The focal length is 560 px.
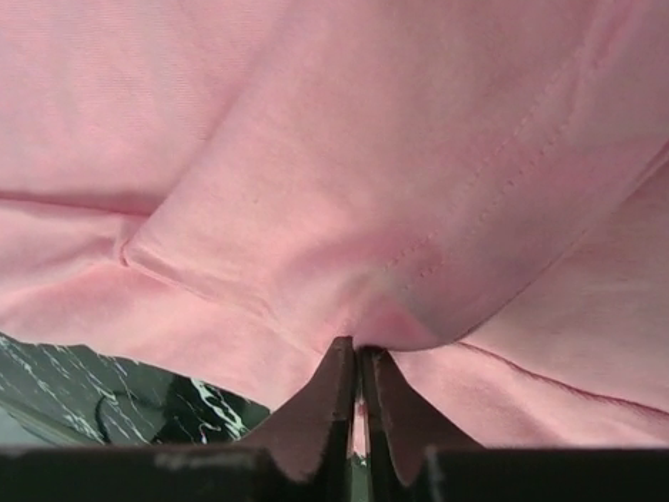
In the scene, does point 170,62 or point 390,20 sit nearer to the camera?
point 390,20

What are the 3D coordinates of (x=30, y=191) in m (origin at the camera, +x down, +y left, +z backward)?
(-0.025, 0.128, -0.244)

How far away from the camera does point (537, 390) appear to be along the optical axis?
0.142 meters

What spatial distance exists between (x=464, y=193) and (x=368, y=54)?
3.4 cm

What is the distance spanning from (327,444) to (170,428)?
0.343m

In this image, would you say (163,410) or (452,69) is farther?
(163,410)

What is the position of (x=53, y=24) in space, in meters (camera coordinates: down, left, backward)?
(-0.063, 0.078, -0.162)

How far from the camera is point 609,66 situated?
3.45 inches

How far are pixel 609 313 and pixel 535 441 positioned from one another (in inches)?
2.32

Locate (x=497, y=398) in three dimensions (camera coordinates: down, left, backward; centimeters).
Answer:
(4.3, -4.7, -15.7)

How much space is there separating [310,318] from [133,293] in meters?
0.109

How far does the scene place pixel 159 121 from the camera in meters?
0.164

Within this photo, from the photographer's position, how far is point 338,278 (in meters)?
0.157

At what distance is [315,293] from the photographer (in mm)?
167

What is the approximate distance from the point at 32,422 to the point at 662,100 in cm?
83.3

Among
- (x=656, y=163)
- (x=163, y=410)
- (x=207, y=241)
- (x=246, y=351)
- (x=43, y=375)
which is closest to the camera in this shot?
(x=656, y=163)

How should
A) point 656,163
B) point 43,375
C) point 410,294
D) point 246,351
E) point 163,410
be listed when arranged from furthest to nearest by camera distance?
point 43,375
point 163,410
point 246,351
point 410,294
point 656,163

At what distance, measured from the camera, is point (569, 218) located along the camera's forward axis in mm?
107

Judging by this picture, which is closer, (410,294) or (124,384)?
(410,294)

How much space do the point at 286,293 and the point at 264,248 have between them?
0.65 inches

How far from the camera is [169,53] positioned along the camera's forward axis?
0.470 ft

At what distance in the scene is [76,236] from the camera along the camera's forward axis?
0.776 ft

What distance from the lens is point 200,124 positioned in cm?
15.5
